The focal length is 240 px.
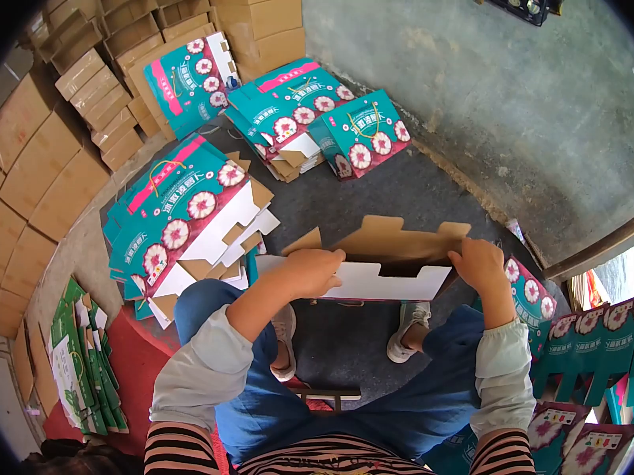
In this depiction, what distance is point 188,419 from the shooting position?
18.1 centimetres

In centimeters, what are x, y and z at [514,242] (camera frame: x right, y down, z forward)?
(84.8, 1.0, 79.4)

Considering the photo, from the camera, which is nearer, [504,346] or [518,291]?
[504,346]

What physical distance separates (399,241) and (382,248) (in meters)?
0.032

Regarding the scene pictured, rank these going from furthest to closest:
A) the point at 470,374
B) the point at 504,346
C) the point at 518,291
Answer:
1. the point at 518,291
2. the point at 470,374
3. the point at 504,346

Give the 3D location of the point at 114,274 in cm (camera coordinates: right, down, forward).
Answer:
(-68.8, 11.4, 60.9)

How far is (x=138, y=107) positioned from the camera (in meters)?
0.850

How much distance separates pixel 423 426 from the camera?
0.298 metres

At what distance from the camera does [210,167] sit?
2.304 ft

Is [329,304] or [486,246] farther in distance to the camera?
[329,304]

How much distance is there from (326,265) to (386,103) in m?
0.801

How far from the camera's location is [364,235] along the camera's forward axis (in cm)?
38.9

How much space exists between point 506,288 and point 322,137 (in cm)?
77.4

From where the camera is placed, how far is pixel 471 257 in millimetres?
312

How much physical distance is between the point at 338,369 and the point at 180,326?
52.9cm

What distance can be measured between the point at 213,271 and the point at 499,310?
62.9 centimetres

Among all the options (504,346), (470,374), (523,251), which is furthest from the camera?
(523,251)

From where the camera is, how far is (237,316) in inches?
10.64

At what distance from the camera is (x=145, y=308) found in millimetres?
622

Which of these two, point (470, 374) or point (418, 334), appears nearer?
point (470, 374)

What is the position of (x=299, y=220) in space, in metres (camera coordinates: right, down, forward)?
(-0.063, -0.062, 0.872)

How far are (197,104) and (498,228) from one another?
5.021 feet

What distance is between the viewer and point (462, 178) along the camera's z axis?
0.917 m
